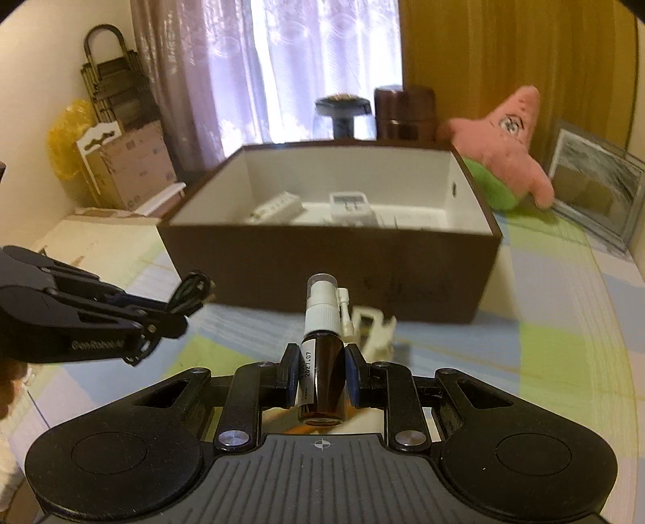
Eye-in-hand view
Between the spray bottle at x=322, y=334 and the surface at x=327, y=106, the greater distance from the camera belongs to the surface at x=327, y=106.
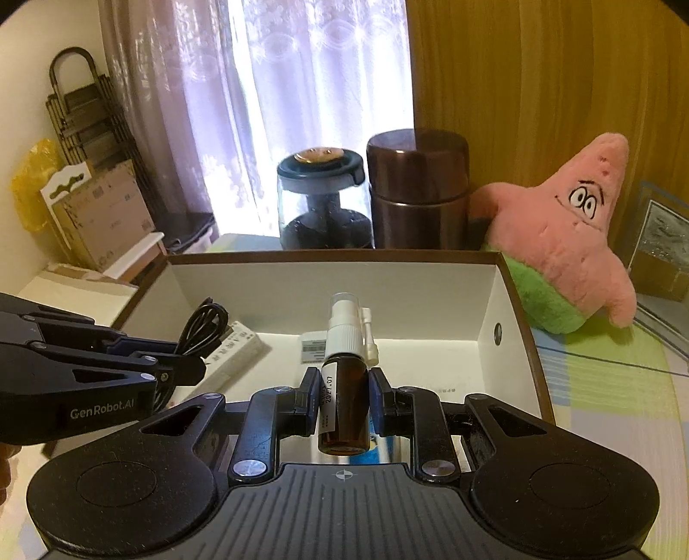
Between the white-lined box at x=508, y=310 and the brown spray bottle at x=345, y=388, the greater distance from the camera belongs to the white-lined box.
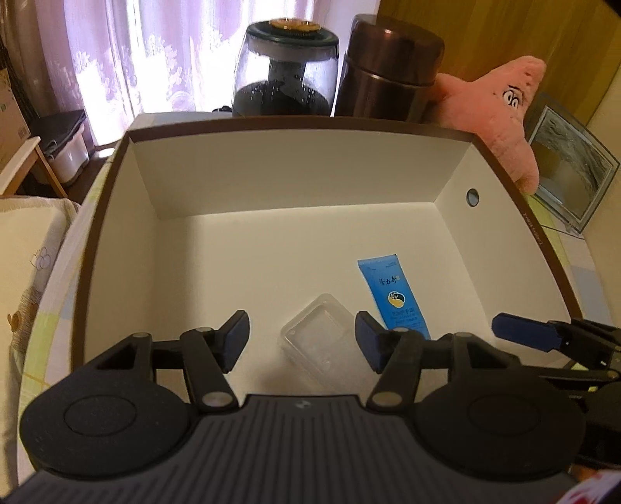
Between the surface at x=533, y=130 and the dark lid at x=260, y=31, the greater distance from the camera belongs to the surface at x=533, y=130.
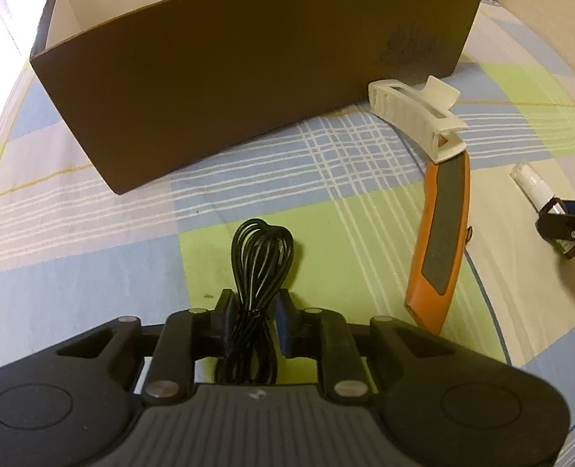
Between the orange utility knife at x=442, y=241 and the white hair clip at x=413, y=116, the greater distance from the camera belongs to the white hair clip.
